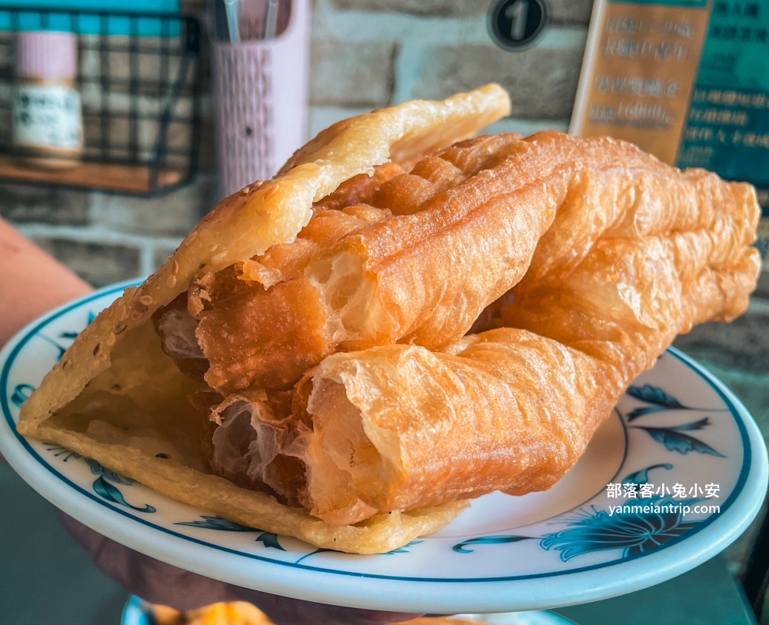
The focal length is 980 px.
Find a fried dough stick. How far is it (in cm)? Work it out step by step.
Pixel: (428, 251)
Edge pixels: (198, 340), (717, 186)
Apparent size = √((717 - 198)² + (340 - 186)²) = 541 px
Actual size ≈ 13.8 cm
Distance from the camera = focal length · actual size / apparent size = 980 · 13.8 / 541 = 25.0 cm
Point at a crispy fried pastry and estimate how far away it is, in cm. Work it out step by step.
Pixel: (385, 317)
Edge pixels: (24, 430), (757, 204)
Apparent size = √((757 - 24)² + (430 - 204)²) = 767 px
Actual size ≈ 19.6 cm
Distance from the camera = focal length · actual size / apparent size = 980 · 19.6 / 767 = 25.0 cm
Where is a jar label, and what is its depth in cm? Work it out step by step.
Pixel: (47, 117)
Edge pixels: (13, 101), (82, 133)
Apparent size = √((82 - 13)² + (133 - 101)²) = 76 px
Actual size ≈ 4.2 cm
Distance from the camera = focal length · actual size / apparent size = 980 · 4.2 / 76 = 54.2 cm
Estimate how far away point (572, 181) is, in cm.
28.8
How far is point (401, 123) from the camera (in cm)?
27.4
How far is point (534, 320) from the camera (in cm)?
29.5
